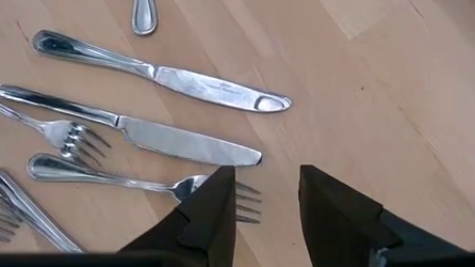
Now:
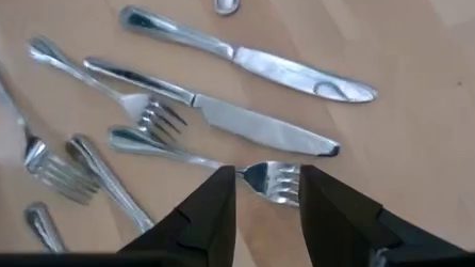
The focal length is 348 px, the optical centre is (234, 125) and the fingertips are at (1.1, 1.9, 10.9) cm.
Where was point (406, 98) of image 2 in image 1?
[317, 105]
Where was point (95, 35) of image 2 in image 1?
[7, 63]
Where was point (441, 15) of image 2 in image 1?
[341, 28]
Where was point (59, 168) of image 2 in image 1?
out of view
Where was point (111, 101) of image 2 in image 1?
[30, 130]
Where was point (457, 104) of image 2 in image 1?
[362, 107]
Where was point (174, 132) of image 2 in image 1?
[99, 156]
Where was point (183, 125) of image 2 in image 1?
[108, 148]
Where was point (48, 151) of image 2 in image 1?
out of view
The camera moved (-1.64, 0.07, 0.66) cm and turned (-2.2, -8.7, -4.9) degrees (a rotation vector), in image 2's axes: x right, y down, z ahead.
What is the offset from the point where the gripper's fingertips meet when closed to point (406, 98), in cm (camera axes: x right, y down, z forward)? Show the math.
In image 1: (317, 105)
Lens distortion: small
Corrected for the turn = (317, 105) rotated by (2.2, 8.7, 4.9) degrees = (378, 100)
Shift in x = 378 - 406 = -28 px
Pixels from centre = 378 - 234 = 144 px
Depth = (focal length · move right - pixels from centre · move ahead) / shift = (348 · (-1.64) - 144 · 0.66) / (-28) = (-570.72 - 95.04) / (-28) = -665.76 / (-28) = 23.8 cm
Right of the camera = (x - centre x) · depth / focal length = (406 - 234) · 23.8 / 348 = 11.8 cm
Down from the camera = (y - centre y) · depth / focal length = (98 - 125) · 23.8 / 348 = -1.8 cm
From the fingertips = (right, down, depth) - fingertips = (11.8, -1.8, 23.8) - (1.1, 1.9, 10.9) = (10.7, -3.7, 12.9) cm
Between the fingers? no
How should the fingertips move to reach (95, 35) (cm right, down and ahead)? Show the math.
In image 1: (7, 63)
Lens distortion: small, but there's too little parallax to triangulate reliably
Depth ≈ 30.7 cm
Right of the camera = (x - centre x) · depth / focal length = (95 - 234) · 30.7 / 348 = -12.3 cm
Down from the camera = (y - centre y) · depth / focal length = (35 - 125) · 30.7 / 348 = -7.9 cm
From the fingertips = (right, down, depth) - fingertips = (-12.3, -7.9, 30.7) - (1.1, 1.9, 10.9) = (-13.4, -9.8, 19.8) cm
Between the fingers? no
